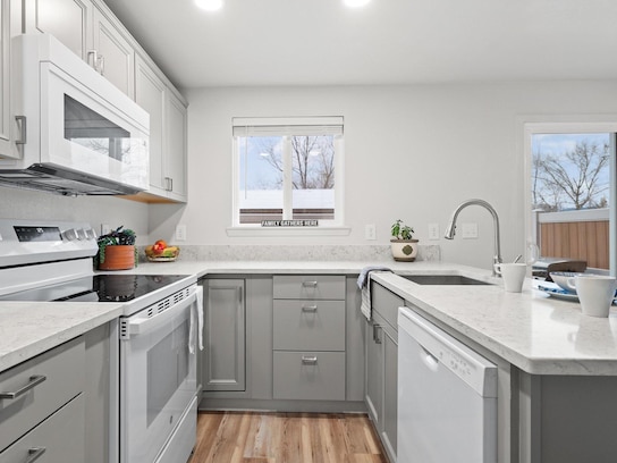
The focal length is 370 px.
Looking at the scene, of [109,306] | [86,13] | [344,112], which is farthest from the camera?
[344,112]

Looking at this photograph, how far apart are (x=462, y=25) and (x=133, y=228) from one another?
2441 mm

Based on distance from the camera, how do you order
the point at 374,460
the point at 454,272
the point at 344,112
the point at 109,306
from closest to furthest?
the point at 109,306, the point at 374,460, the point at 454,272, the point at 344,112

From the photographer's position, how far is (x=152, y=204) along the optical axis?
9.42ft

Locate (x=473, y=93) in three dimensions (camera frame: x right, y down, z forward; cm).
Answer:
(126, -106, 292)

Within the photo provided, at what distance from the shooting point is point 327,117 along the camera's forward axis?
2880 millimetres

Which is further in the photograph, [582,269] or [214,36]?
[582,269]

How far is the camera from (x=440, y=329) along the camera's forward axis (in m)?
1.12

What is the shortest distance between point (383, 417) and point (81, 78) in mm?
1933

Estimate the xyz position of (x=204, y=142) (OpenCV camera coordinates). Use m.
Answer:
(-0.81, -0.69, 2.86)

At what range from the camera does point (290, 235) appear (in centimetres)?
290

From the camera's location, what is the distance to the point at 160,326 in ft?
4.48

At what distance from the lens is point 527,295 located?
1.34 meters

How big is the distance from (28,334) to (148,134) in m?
1.35

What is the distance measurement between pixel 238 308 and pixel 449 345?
1546 mm

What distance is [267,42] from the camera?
222cm

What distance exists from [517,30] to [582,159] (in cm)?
139

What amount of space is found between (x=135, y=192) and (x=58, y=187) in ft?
1.33

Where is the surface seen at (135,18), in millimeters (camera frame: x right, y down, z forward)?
(-913, -1120, 1919)

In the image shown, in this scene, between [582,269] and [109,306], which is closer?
[109,306]

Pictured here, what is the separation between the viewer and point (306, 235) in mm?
2895

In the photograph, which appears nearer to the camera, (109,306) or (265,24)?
(109,306)

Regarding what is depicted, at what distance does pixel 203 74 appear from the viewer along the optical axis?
2615 mm
